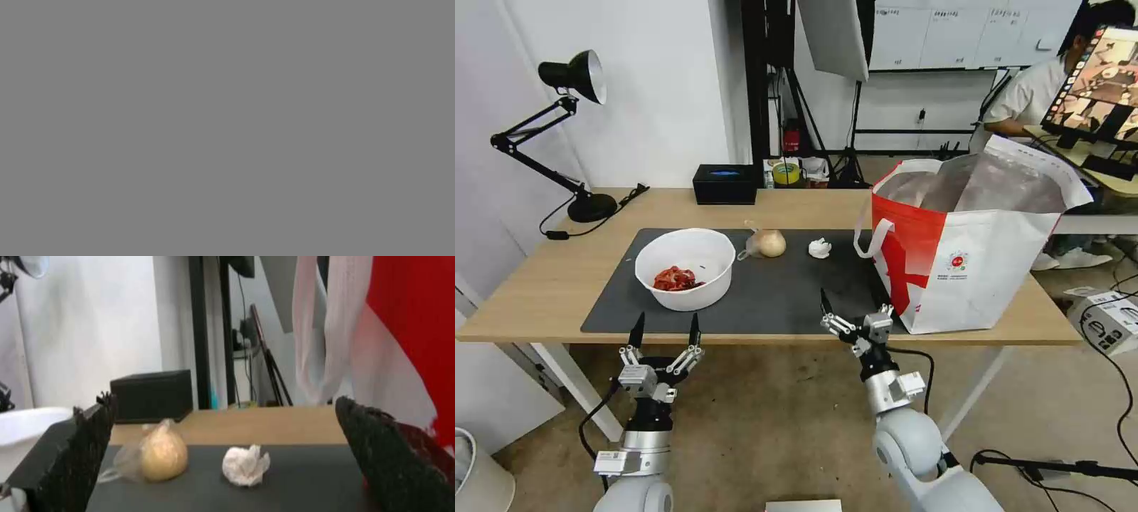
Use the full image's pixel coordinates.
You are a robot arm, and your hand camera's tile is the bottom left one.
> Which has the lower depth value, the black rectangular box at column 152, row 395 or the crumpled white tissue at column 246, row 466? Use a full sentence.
Of the black rectangular box at column 152, row 395 and the crumpled white tissue at column 246, row 466, the one in front from the camera's view is the crumpled white tissue.
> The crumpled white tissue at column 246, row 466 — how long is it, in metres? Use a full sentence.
The estimate for the length of the crumpled white tissue at column 246, row 466 is 0.069m.
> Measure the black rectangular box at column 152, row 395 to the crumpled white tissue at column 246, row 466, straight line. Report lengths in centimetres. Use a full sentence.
The crumpled white tissue at column 246, row 466 lies at a distance from the black rectangular box at column 152, row 395 of about 38.0cm.
